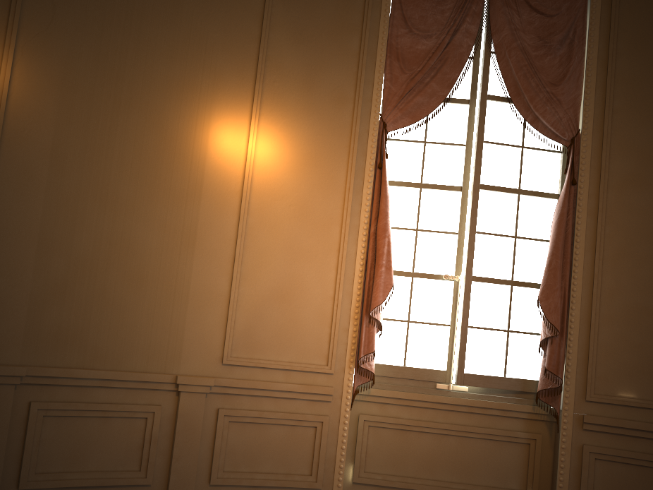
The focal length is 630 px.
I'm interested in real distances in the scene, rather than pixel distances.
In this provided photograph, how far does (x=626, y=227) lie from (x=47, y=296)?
3390mm

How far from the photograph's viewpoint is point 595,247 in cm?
388

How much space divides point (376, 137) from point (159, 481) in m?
2.50

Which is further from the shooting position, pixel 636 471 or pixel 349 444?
pixel 349 444

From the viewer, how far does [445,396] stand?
13.3ft

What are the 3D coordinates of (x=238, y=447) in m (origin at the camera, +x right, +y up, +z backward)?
(-0.53, -1.22, -3.73)

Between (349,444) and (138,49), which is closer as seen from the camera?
(138,49)

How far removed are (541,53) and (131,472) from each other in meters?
3.65

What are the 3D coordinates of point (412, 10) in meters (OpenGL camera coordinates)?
(0.58, 1.57, -4.28)

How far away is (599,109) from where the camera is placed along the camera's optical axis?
402 centimetres

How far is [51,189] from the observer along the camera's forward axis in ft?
11.1

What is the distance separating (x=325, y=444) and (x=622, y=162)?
8.41ft

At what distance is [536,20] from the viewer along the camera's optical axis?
13.9 feet

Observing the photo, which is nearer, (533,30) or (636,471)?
(636,471)

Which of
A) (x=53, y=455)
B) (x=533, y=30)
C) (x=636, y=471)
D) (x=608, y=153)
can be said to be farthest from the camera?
(x=533, y=30)

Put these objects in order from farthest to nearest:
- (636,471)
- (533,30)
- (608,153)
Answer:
(533,30)
(608,153)
(636,471)

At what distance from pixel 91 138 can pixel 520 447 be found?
324cm

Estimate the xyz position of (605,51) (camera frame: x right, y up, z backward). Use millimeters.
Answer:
(1803, 1244, -4074)

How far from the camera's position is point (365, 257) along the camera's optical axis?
13.2 ft

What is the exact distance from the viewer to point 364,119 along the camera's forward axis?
4159mm

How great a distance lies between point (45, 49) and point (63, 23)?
0.18 m

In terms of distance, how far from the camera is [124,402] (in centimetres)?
350

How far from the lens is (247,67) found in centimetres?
401
